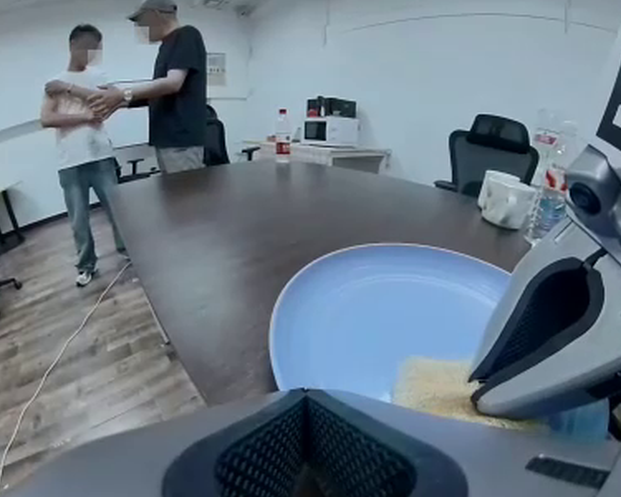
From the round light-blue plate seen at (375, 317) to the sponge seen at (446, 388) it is 9.0 cm.
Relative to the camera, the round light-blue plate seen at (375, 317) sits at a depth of 20.4 cm.
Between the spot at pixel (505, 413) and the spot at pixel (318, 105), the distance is 281.2 cm.
